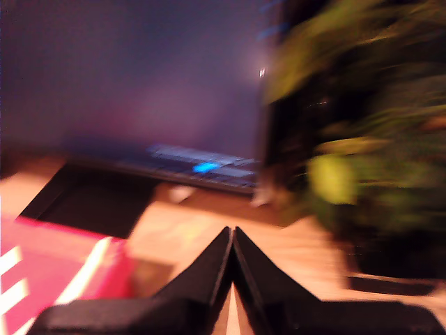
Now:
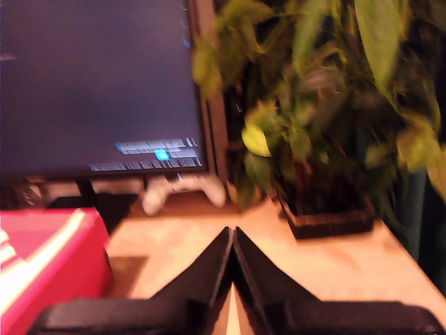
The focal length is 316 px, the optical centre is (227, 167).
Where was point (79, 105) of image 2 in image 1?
[101, 89]
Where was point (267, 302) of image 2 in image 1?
on the gripper
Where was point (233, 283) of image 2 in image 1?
on the gripper
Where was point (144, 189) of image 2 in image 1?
hidden
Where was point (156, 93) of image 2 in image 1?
[206, 96]
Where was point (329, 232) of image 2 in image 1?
[384, 287]
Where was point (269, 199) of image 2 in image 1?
hidden
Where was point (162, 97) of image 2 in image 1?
[213, 103]
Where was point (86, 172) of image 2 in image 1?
[107, 163]
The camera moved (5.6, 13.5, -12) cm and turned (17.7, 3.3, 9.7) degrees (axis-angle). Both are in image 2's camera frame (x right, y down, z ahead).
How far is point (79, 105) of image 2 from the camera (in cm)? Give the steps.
Match in image 1: (101, 89)
Lens distortion: small
Without the rotation = (101, 89) rotated by (-17.7, -3.3, -9.7) degrees = (79, 211)
Parallax in y = 211 − 105 = 106 px
Pixels from centre = 211 − 167 = 44 px
Depth = (focal length × move down − pixels from centre × move ahead) / parallax = (316 × 13.5 − 44 × (-12)) / 106 = (4266 − (-528)) / 106 = 4794 / 106 = 45.2 cm
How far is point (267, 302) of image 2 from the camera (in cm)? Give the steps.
Match in image 1: it moves with the camera, so can't triangulate
Depth ≈ 7.4 cm
